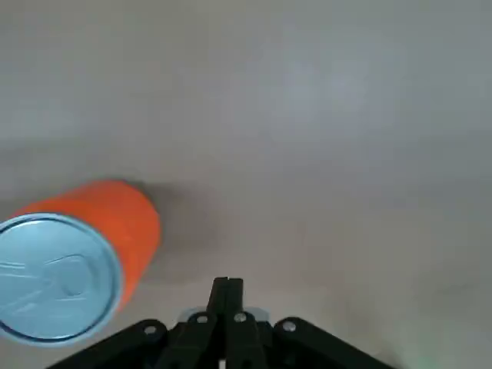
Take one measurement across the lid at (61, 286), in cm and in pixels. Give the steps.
Physical span ≈ 15.9 cm
Opposite edges: (61, 215), (61, 344)
Span in pixels = 344 - 215 = 129 px
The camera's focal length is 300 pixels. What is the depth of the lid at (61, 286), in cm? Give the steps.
Depth = focal length × physical span / span in pixels = 300 × 15.9 / 129 = 37.0 cm
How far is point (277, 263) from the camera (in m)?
0.590
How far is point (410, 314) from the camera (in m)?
0.638
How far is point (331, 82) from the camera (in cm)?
54.3
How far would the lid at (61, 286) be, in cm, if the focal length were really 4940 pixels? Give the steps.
Depth = focal length × physical span / span in pixels = 4940 × 15.9 / 129 = 608.9 cm
